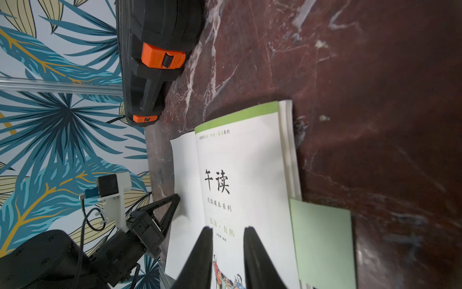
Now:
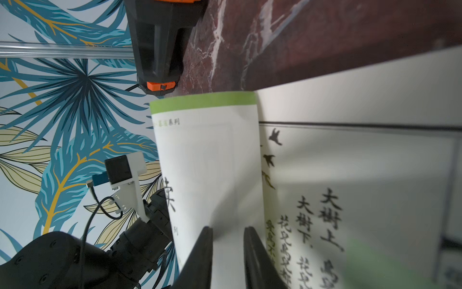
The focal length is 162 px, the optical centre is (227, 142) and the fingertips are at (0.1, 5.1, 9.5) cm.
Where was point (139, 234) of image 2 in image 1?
[119, 243]
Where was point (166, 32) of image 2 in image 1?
[155, 83]
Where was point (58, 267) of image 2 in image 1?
[58, 253]
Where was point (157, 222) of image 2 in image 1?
[137, 230]
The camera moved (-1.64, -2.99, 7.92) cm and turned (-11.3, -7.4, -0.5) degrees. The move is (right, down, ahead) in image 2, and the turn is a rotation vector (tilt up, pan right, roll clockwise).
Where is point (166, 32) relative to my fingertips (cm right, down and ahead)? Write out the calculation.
Match in image 1: (155, 83)
Lens distortion: small
With the camera's turn undone = (155, 83) rotated by (11.3, 7.4, 0.5) degrees = (174, 47)
Shift in y = 47 - 32 = 15 px
Pixels from centre = 47 - 142 = -95 px
Depth = (focal length * move down - pixels from centre * move ahead) / shift = (162 * (-2.99) - (-95) * 7.92) / 15 = (-484.38 - (-752.4)) / 15 = 268.02 / 15 = 17.9 cm
Right of the camera ≈ -6.7 cm
Down from the camera ≈ -11.3 cm
Offset = (right, down, depth) - fingertips = (-6.7, -11.3, 17.9) - (0.1, 5.1, 9.5) = (-6.8, -16.4, 8.4) cm
Between the fingers? no
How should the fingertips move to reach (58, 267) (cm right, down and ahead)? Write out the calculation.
Match in image 1: (58, 253)
Lens distortion: small
With the camera's turn undone = (58, 253) rotated by (11.3, 7.4, 0.5) degrees = (109, 201)
Shift in y = 201 - 267 = -66 px
Pixels from centre = 201 - 142 = 59 px
Depth = (focal length * move down - pixels from centre * move ahead) / shift = (162 * (-2.99) - 59 * 7.92) / (-66) = (-484.38 - 467.28) / (-66) = -951.66 / (-66) = 14.4 cm
Right of the camera ≈ -15.0 cm
Down from the camera ≈ 10.4 cm
Offset = (right, down, depth) - fingertips = (-15.0, 10.4, 14.4) - (0.1, 5.1, 9.5) = (-15.1, 5.3, 4.9) cm
Between the fingers? no
